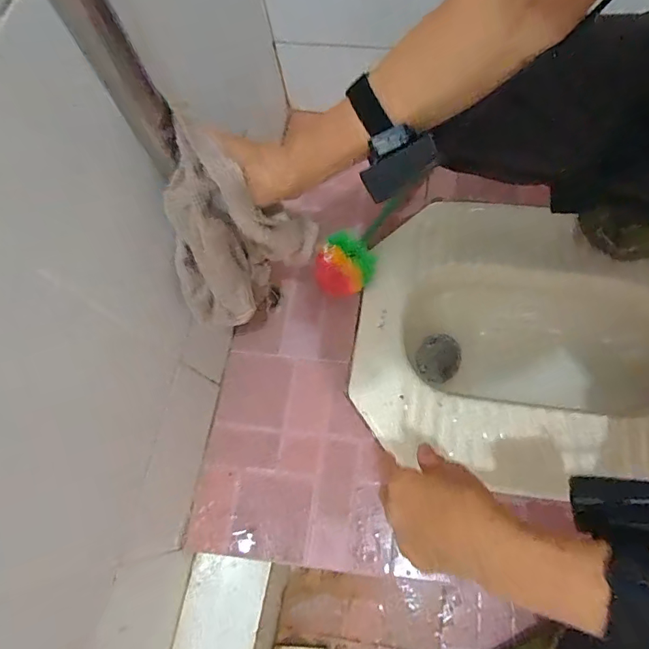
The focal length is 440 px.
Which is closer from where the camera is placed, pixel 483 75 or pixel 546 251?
pixel 483 75

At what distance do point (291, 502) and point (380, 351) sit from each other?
0.22 meters

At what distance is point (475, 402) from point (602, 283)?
0.850ft

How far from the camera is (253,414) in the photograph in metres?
0.61

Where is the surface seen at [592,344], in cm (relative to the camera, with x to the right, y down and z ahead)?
(39.3, 2.8, 61.1)

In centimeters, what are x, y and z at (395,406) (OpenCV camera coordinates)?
(9.7, 10.7, 57.7)

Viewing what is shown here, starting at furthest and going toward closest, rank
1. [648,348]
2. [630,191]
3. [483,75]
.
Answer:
[648,348]
[630,191]
[483,75]

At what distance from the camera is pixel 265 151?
38.8 cm

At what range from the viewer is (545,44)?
0.998 ft

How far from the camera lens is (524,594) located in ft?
0.84

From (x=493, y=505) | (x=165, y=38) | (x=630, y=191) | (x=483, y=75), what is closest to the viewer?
(x=493, y=505)

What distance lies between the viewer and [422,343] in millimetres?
791

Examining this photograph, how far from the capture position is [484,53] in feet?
1.03

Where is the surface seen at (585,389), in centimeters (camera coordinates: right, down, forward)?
(38.2, 9.4, 61.1)

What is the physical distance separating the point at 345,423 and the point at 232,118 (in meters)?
0.56

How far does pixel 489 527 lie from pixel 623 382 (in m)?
0.44

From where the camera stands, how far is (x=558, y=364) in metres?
0.64

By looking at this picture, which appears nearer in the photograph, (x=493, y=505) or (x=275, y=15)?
(x=493, y=505)

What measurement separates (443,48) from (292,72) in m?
0.46

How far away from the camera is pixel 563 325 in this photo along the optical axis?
24.83 inches

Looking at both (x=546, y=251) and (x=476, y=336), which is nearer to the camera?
(x=546, y=251)

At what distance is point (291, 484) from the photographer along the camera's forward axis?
0.57 m

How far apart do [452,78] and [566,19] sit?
84mm
